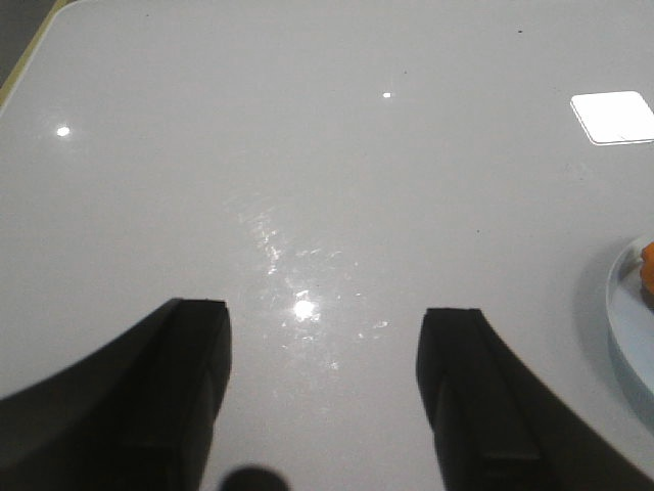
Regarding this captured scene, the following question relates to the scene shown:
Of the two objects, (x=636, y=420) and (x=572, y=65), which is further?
(x=572, y=65)

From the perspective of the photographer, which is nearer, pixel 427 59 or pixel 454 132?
pixel 454 132

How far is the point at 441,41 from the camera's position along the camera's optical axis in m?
0.624

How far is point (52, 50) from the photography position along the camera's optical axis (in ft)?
2.188

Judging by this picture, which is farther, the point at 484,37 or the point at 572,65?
the point at 484,37

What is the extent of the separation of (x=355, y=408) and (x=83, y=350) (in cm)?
21.0

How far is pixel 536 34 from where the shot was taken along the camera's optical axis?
24.45 inches

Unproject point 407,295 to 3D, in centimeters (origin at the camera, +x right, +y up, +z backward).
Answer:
(6.3, -5.7, -39.6)

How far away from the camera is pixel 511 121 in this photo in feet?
1.710

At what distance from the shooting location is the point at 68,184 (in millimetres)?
500

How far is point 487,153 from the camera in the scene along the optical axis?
1.616 ft

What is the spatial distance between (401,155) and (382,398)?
24.3 centimetres

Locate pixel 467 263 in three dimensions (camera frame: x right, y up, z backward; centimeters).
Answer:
(11.5, -3.3, -41.2)

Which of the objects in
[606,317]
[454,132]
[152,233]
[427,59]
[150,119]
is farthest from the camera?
[427,59]

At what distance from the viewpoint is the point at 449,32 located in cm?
63.7

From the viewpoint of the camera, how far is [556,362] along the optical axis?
1.164ft

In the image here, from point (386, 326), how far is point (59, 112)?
0.452 m

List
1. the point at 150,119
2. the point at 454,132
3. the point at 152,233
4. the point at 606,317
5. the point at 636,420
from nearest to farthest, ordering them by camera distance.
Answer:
1. the point at 636,420
2. the point at 606,317
3. the point at 152,233
4. the point at 454,132
5. the point at 150,119

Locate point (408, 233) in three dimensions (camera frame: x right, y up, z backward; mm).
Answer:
(70, -10, -435)

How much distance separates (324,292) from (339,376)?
0.071 m

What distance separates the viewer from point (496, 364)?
3.59 inches

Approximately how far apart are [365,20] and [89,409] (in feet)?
2.199

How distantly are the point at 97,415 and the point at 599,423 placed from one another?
346mm
